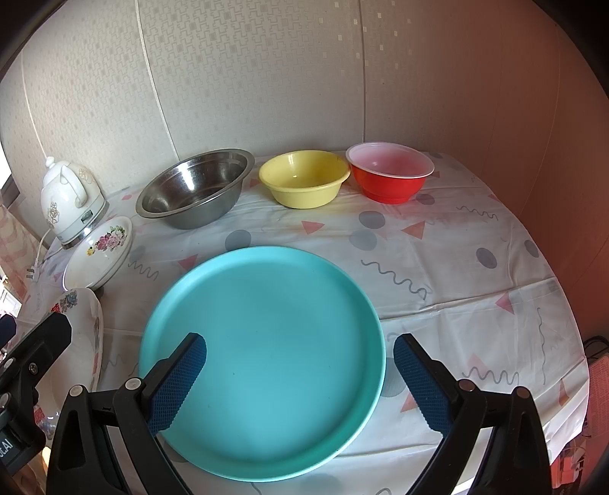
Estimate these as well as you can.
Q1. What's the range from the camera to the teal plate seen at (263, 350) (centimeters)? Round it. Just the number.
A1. 17

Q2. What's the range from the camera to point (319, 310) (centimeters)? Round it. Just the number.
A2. 19

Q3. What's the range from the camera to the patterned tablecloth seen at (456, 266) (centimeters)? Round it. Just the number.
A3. 21

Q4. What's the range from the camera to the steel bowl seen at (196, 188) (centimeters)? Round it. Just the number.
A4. 34

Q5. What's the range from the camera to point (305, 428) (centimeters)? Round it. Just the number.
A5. 13

